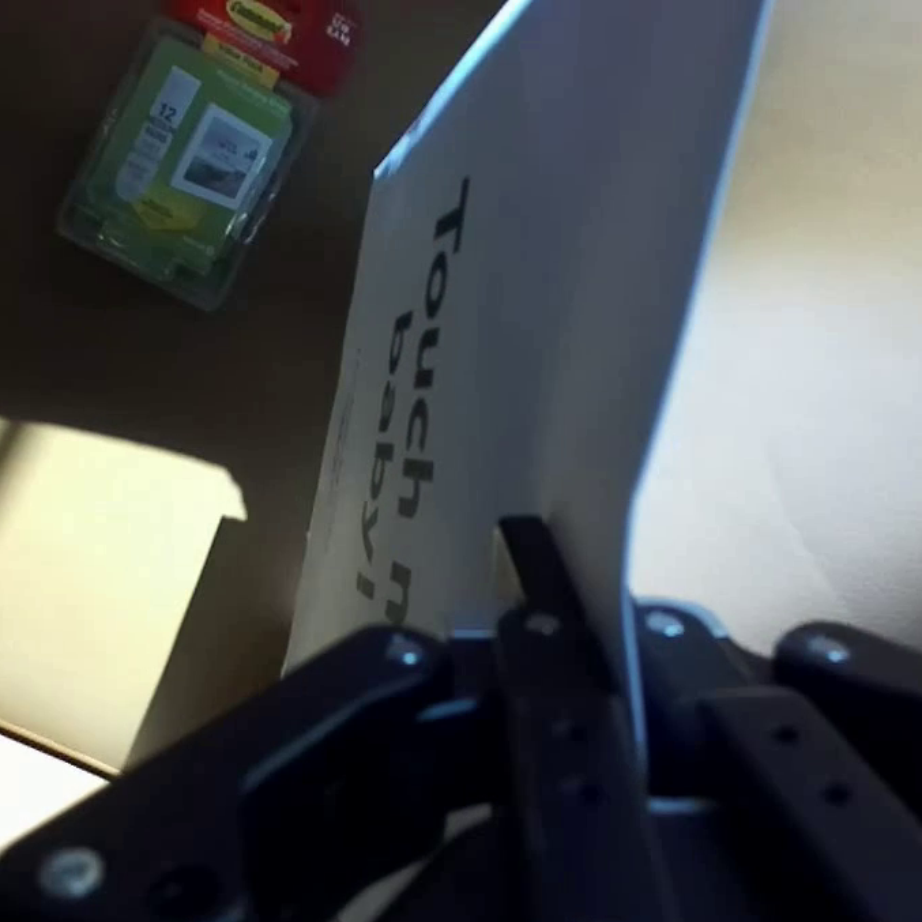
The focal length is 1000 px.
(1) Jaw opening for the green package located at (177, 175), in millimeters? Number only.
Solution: 92
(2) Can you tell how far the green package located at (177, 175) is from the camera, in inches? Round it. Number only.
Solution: 21
